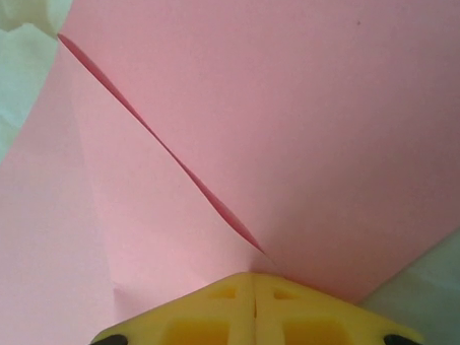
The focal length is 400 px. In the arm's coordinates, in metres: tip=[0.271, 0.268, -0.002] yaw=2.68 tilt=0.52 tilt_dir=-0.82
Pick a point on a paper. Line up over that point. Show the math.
Paper: at (338, 77)
Spot straight below the gripper: (259, 292)
Offset right in the picture ≈ 0.018 m
Offset up in the picture ≈ 0.051 m
Picture right, in the arm's axes = (cos(yaw), sin(yaw)) = (cos(2.68), sin(2.68)) = (-0.895, 0.445)
Picture up, in the arm's axes = (-sin(yaw), cos(yaw)) = (-0.445, -0.895)
Move = offset right × picture right + offset up × picture up = 0.018 × (-0.895, 0.445) + 0.051 × (-0.445, -0.895) = (-0.039, -0.038) m
New position = tip + move = (0.271, 0.268) + (-0.039, -0.038) = (0.232, 0.230) m
Length of the move = √((-0.039)² + (-0.038)²) = 0.054 m
Lined up before the move (within 0.02 m)? 0.054 ≥ 0.02, so no
